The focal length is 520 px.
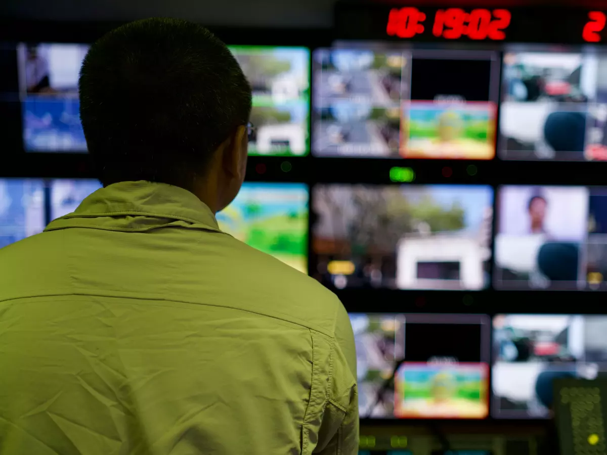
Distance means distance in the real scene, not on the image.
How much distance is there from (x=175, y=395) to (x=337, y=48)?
1493 millimetres

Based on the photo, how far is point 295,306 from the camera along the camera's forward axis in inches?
27.7

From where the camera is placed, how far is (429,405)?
193 centimetres

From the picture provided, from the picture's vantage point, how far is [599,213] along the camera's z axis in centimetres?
191

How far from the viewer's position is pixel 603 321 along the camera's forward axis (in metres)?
1.93

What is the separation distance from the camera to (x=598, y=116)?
73.2 inches

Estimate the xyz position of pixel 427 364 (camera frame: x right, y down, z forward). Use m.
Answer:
(0.46, 0.51, 1.94)

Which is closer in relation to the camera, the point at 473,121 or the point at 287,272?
the point at 287,272

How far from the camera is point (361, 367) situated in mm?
1942

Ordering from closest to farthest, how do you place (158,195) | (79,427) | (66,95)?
(79,427) → (158,195) → (66,95)

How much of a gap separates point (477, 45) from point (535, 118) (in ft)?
1.18

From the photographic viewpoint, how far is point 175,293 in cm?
65

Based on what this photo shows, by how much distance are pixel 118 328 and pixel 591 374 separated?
1.89 metres

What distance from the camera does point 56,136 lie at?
1.84 m

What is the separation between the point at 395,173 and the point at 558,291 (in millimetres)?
748

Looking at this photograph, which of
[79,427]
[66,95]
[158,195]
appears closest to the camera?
[79,427]

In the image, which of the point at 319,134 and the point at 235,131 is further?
the point at 319,134

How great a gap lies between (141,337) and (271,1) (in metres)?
1.59

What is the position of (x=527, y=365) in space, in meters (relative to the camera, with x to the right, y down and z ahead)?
(0.84, 0.51, 1.93)

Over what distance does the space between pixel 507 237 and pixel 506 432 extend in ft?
2.29

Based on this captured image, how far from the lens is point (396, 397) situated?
193 cm

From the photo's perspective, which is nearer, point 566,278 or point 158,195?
point 158,195

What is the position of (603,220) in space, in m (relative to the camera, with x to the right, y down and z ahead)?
(1.11, -0.03, 1.91)
